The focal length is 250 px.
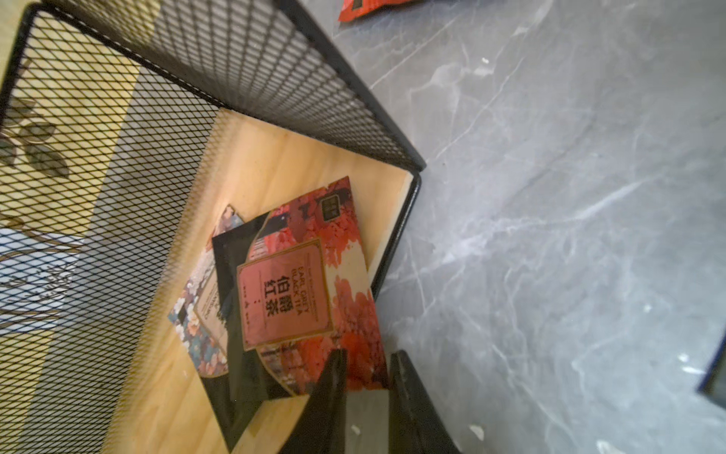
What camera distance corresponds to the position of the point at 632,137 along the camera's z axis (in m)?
0.082

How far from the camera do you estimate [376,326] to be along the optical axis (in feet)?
0.304

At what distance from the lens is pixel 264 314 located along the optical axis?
11.5 cm

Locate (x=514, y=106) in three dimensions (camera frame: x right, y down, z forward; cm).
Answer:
(5.9, -4.3, 10.1)

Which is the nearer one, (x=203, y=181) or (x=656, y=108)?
(x=656, y=108)

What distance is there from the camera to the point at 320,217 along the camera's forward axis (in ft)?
0.355

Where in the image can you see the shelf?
(275, 79)

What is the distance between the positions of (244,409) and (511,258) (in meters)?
0.134

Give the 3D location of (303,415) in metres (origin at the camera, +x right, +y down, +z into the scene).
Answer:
(-0.015, 0.045, 0.062)

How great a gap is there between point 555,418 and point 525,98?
0.347ft

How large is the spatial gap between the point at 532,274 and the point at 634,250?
0.028m

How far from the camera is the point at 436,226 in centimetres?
10.8

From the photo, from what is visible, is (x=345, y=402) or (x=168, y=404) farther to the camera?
(x=168, y=404)

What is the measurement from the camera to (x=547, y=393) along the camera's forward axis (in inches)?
3.29

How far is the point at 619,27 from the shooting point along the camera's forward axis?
88 mm

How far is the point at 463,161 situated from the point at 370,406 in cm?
10.4

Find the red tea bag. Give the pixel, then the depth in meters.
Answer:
[291,291], 0.109 meters

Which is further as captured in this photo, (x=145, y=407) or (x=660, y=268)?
(x=145, y=407)

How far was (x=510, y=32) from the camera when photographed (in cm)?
10.5
